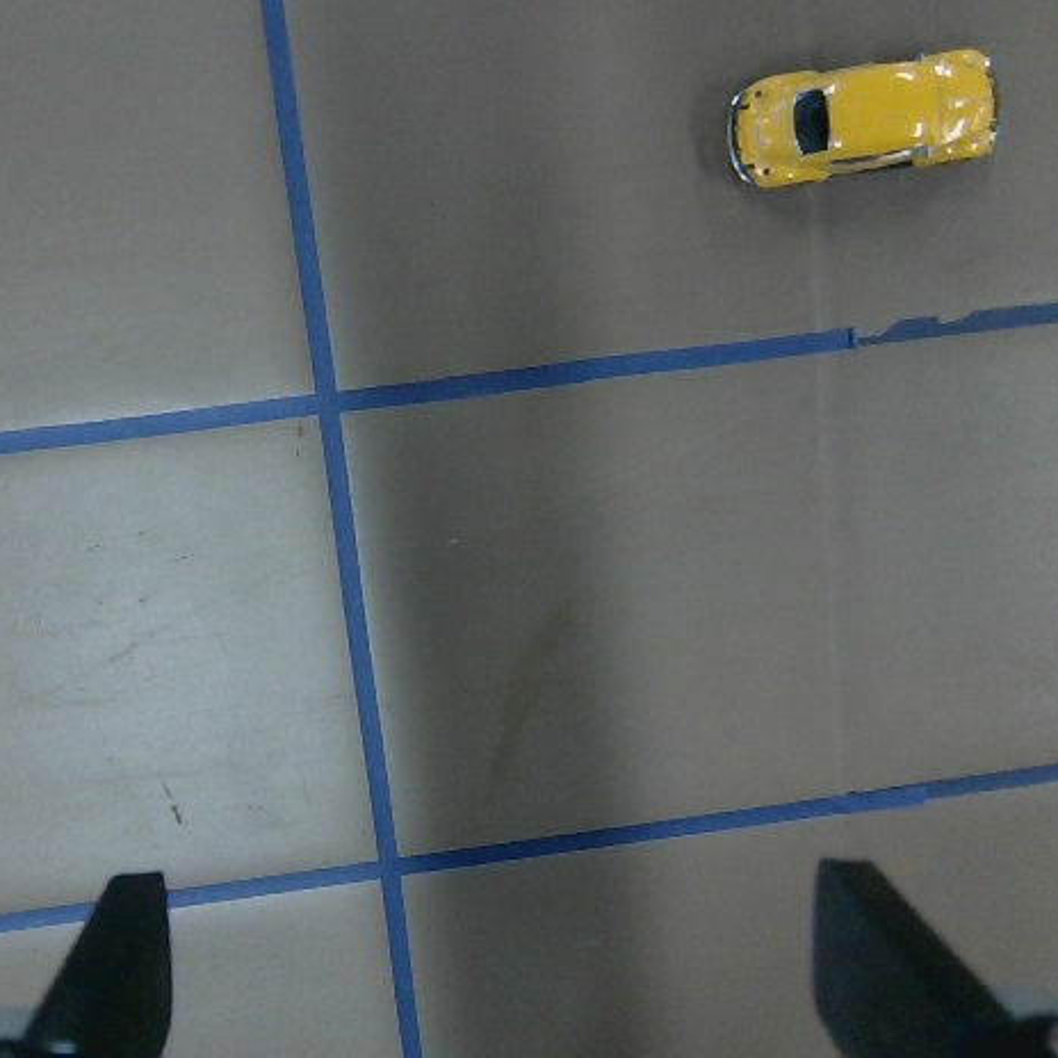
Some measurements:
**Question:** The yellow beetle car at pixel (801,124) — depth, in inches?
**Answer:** Approximately 18 in.

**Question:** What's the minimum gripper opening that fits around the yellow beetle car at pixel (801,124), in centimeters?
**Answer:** Around 4 cm, I'd say.

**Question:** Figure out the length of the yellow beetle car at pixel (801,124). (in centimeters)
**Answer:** My estimate is 11 cm.

